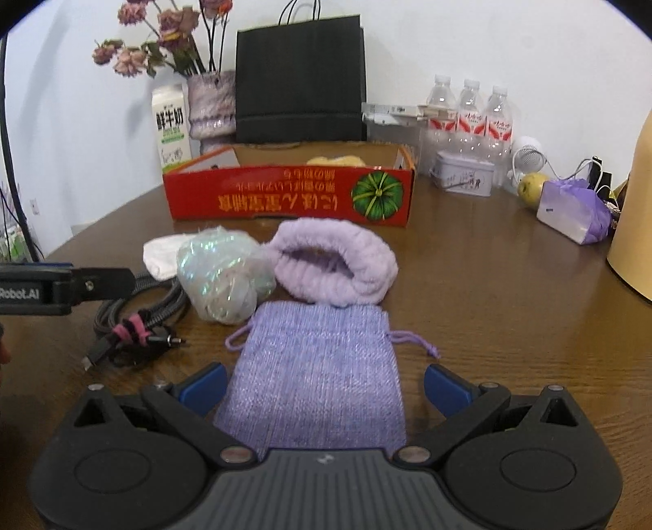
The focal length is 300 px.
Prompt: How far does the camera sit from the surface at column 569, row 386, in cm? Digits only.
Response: 14.8

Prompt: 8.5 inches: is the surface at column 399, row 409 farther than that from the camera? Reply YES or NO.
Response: NO

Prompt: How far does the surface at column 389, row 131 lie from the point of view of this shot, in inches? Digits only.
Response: 19.1

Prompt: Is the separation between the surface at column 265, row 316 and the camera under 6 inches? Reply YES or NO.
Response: NO

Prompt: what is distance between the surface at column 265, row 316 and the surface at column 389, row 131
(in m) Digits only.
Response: 0.450

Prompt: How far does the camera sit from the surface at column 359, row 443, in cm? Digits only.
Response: 12.9

